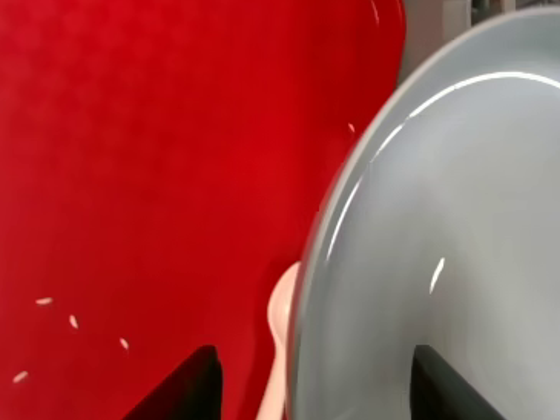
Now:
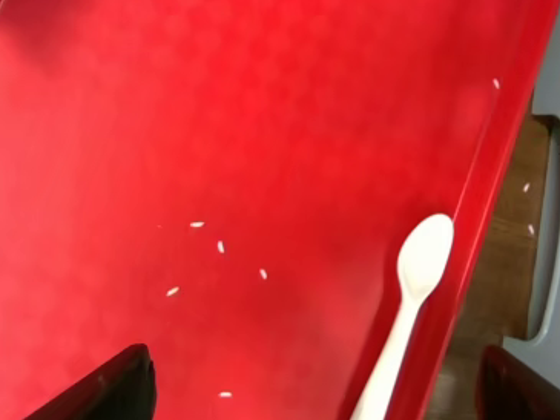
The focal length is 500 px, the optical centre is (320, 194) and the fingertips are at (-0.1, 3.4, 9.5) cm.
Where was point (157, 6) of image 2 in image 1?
out of view
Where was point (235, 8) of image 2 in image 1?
[71, 77]
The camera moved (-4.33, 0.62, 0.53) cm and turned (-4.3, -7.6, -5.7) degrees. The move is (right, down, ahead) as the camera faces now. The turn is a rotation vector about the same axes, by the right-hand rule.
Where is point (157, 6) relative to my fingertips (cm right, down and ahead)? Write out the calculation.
Same point in image 1: out of view, so can't triangulate
Depth by eye ≈ 25.2 cm
Right of the camera = (x - centre x) * depth / focal length = (157 - 320) * 25.2 / 500 = -8.2 cm
Down from the camera = (y - centre y) * depth / focal length = (6 - 194) * 25.2 / 500 = -9.5 cm
From the fingertips = (right, down, depth) - fingertips = (-8.2, -9.5, 25.2) - (-0.1, 3.4, 9.5) = (-8.1, -12.9, 15.7) cm
Would the fingertips close on that exact spot? no
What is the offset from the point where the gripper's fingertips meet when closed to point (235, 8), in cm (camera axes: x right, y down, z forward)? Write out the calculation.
Same point in image 1: (71, 77)
Lens distortion: small
Without the rotation = (71, 77) rotated by (4.3, 7.6, 5.7) degrees = (159, 24)
Parallax in x = 159 - 235 = -76 px
Pixels from centre = 159 - 320 = -161 px
Depth = (focal length * move right - pixels from centre * move ahead) / parallax = (500 * (-4.33) - (-161) * 0.53) / (-76) = (-2165 - (-85.33)) / (-76) = -2079.67 / (-76) = 27.4 cm
Right of the camera = (x - centre x) * depth / focal length = (235 - 320) * 27.4 / 500 = -4.7 cm
Down from the camera = (y - centre y) * depth / focal length = (8 - 194) * 27.4 / 500 = -10.2 cm
From the fingertips = (right, down, depth) - fingertips = (-4.7, -10.2, 27.4) - (-0.1, 3.4, 9.5) = (-4.6, -13.6, 17.9) cm
Would the fingertips close on that exact spot? no
